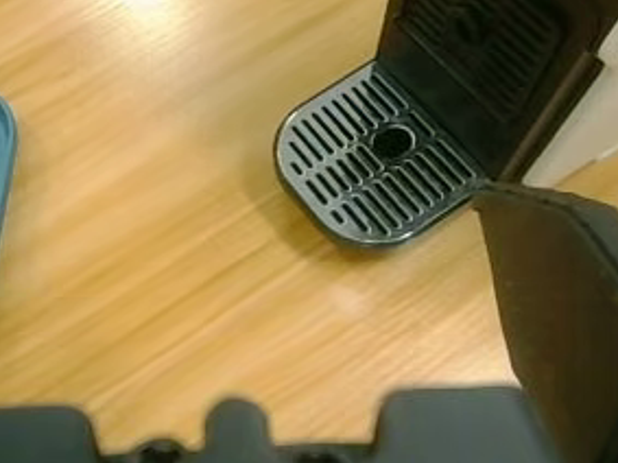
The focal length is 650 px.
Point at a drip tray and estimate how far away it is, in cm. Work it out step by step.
Pixel: (372, 167)
Endpoints: (310, 99), (426, 226)
Apparent size = sqrt((426 - 310)^2 + (226 - 99)^2) = 172 px
Real size ≈ 8.1 cm
Distance from the camera = focal length * real size / apparent size = 650 * 8.1 / 172 = 30.6 cm
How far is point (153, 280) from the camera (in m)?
0.304
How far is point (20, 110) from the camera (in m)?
0.344
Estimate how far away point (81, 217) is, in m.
0.318
